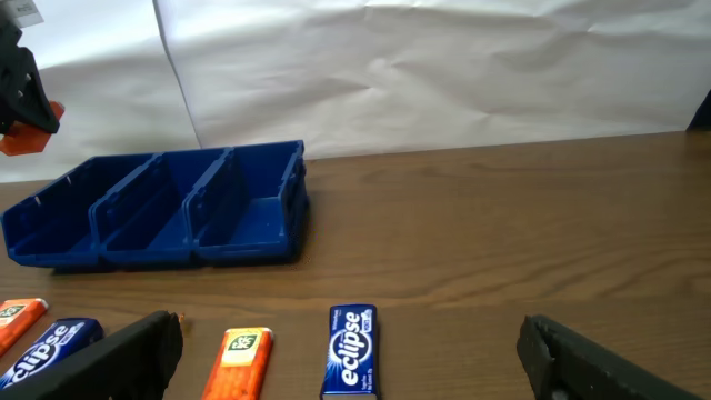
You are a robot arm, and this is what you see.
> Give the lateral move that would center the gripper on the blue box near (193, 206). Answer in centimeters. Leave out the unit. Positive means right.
-16.9
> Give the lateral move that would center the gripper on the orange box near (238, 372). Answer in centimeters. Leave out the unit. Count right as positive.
-8.6
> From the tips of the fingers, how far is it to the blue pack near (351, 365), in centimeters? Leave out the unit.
17.5
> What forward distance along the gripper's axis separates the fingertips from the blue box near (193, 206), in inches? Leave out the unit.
9.9
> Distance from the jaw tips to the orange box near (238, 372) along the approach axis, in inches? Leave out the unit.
3.9
